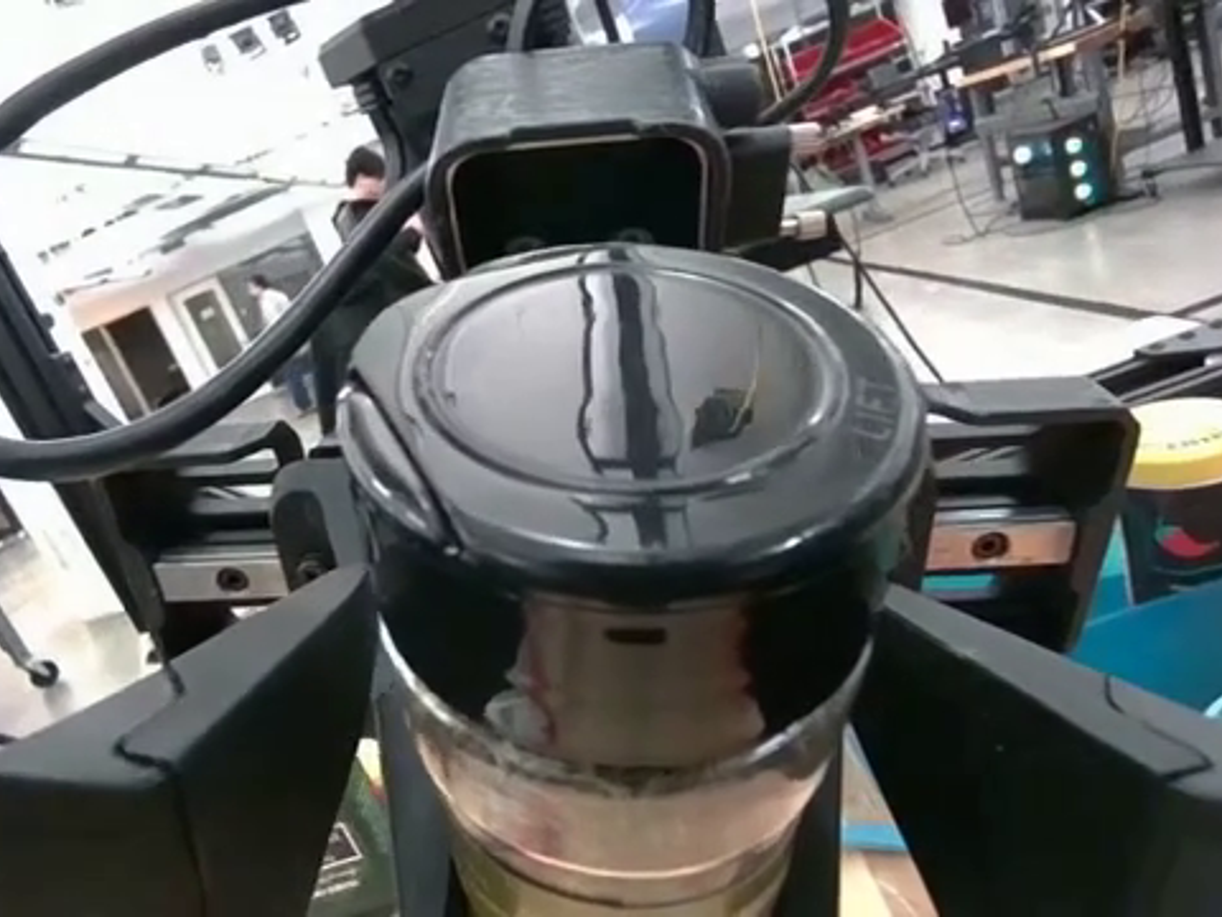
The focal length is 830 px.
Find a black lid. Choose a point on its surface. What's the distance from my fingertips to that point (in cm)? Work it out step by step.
Where the fingertips would meet: at (612, 604), depth ≈ 10.9 cm
Black lid: at (637, 416), depth ≈ 5.9 cm
Forward = object depth - fingertip depth = 5.9 - 10.9 = -5.0 cm
Right of the fingertips ≈ -0.3 cm
Down from the fingertips ≈ -2.2 cm
Total distance = √(forward² + right² + down²) = √((-5.0)² + (-0.3)² + (-2.2)²) = 5.5 cm
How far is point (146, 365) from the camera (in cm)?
415.2
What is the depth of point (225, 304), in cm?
426.7
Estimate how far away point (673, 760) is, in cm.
6.0
